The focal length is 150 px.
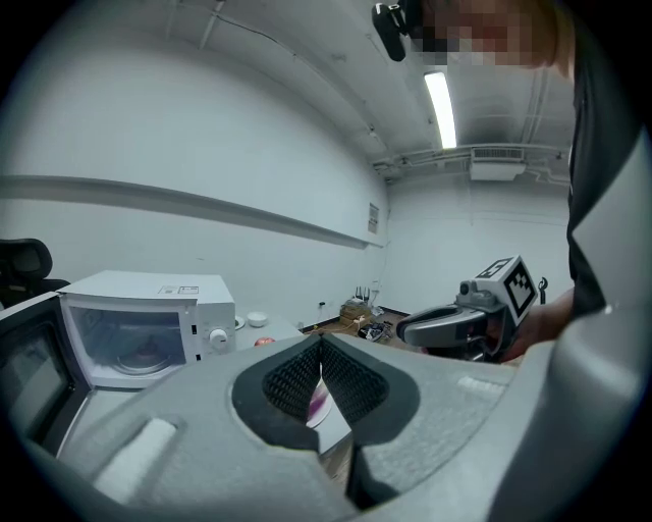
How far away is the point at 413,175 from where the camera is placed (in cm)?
293.2

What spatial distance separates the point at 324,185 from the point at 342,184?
1.326 ft

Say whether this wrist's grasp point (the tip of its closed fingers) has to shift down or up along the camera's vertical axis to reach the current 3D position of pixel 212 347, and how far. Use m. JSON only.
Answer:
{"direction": "down", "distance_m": 0.144}

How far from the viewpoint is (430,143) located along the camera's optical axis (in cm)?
203.2

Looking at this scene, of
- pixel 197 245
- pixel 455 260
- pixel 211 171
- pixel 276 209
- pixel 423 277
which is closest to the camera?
pixel 211 171

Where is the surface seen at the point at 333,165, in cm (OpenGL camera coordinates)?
(15.5, 127.7, -193.9)

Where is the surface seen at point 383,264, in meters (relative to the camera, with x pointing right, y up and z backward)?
(1.402, -0.149, -3.390)

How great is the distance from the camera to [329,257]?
224.3cm

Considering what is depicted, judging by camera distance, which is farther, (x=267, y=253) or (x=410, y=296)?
(x=410, y=296)

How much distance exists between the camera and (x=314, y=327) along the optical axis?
216.3 centimetres

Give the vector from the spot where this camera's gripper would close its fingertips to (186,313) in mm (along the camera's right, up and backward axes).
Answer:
(-301, -67, -149)

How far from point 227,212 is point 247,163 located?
474 mm

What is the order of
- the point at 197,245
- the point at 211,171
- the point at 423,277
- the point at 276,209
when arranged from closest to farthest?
the point at 211,171 < the point at 197,245 < the point at 276,209 < the point at 423,277

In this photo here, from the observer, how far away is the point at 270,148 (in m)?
1.29

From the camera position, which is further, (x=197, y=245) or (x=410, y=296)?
(x=410, y=296)

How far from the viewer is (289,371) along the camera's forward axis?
66 mm

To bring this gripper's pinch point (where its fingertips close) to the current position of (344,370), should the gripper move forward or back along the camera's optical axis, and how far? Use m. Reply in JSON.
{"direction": "back", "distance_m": 0.038}

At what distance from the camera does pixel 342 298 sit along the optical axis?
259.4 centimetres

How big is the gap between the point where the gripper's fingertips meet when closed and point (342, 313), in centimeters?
263.1

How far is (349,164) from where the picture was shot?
2.20 meters

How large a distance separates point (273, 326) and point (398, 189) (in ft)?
12.21

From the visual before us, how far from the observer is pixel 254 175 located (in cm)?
123.4

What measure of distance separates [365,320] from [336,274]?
900 mm

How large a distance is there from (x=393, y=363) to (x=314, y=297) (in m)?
2.12

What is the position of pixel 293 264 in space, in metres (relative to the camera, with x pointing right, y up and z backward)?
(-0.341, -0.078, -1.819)

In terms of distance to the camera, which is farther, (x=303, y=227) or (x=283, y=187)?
(x=303, y=227)

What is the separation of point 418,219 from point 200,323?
3.62 meters
